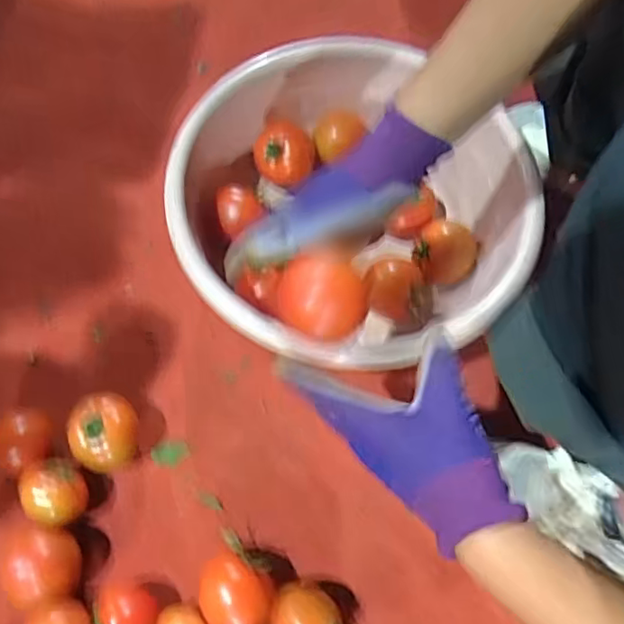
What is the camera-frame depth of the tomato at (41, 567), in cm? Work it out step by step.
Opposite edges: (25, 525), (25, 610)
Actual span across the view ≈ 8.1 cm
Span in the image = 610 - 525 = 85 px
Focal length ≈ 570 px
Distance from the camera = focal length * actual span / span in the image = 570 * 8.1 / 85 = 54.3 cm
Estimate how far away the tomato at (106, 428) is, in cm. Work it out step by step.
Opposite edges: (104, 392), (104, 473)
Actual span across the view ≈ 8.5 cm
Span in the image = 473 - 392 = 81 px
Distance from the camera = focal length * actual span / span in the image = 570 * 8.5 / 81 = 59.8 cm
